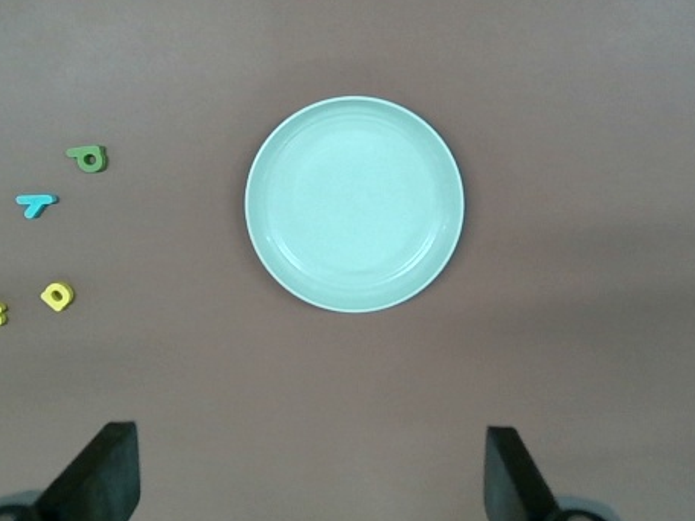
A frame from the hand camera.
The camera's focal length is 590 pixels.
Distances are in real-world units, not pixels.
* **est. distance point (x=566, y=427) to point (x=610, y=331):** 110 mm.
* **foreground pick, point (x=383, y=60) vs point (x=176, y=413):** Point (x=383, y=60).
* **measured depth of point (x=566, y=427):** 607 mm.
* **point (x=383, y=60) to point (x=389, y=108) straight line:** 48 mm.
* **point (x=389, y=108) camera range:** 516 mm.
* **point (x=540, y=83) z-depth:** 525 mm.
